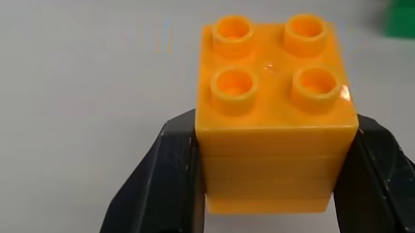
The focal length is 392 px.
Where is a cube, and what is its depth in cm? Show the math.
Pixel: (273, 112)
Opposite edges: (196, 115), (355, 112)
Size in pixels = √((355 - 196)² + (115 - 112)²) = 159 px
Actual size ≈ 3.2 cm
Distance from the camera = focal length × actual size / size in pixels = 392 × 3.2 / 159 = 7.9 cm
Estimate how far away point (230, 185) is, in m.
0.090
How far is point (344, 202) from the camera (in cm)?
8.2
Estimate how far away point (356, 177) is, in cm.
7.6
